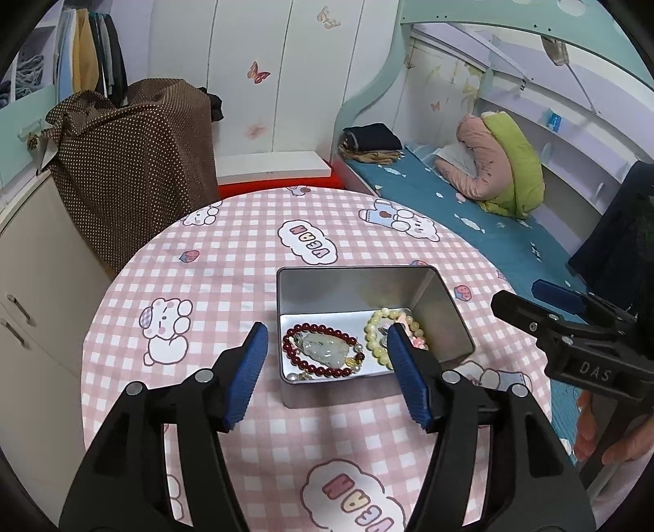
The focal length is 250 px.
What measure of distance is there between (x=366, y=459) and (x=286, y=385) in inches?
3.87

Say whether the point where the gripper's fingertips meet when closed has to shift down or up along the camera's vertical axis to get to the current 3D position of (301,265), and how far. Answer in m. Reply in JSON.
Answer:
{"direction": "up", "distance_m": 0.032}

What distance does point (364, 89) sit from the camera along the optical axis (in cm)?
123.1

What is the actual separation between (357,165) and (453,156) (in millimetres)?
610

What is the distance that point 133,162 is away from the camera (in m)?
0.498

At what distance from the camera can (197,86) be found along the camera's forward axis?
93.8cm

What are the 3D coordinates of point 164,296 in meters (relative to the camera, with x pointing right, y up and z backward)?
(-0.178, -0.035, -0.232)

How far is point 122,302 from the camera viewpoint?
0.211 m

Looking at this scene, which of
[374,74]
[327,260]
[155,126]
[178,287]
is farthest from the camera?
[374,74]

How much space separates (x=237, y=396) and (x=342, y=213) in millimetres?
345

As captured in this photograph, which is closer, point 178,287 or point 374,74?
point 178,287

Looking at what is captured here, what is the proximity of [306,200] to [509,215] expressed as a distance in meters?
1.351

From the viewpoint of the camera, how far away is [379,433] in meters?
0.167

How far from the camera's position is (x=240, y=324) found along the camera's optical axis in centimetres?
22.6

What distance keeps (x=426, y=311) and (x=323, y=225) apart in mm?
192

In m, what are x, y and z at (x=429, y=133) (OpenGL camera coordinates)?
(0.753, 0.957, -1.562)

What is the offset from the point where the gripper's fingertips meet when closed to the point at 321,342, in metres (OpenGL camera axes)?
(-0.005, -0.035, -0.085)

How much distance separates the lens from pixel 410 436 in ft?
0.541

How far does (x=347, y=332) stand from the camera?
234mm

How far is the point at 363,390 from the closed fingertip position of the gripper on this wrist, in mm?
66

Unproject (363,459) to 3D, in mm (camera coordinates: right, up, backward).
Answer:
(28, -152, -150)

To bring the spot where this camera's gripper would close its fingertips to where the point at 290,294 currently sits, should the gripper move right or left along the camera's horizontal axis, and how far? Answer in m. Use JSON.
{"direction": "left", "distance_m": 0.032}

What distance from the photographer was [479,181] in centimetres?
113.2

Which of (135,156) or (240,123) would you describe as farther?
(240,123)

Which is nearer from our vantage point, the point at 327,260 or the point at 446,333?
the point at 446,333

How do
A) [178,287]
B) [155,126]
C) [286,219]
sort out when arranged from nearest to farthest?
[178,287] < [286,219] < [155,126]

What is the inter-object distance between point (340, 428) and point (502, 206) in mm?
1449
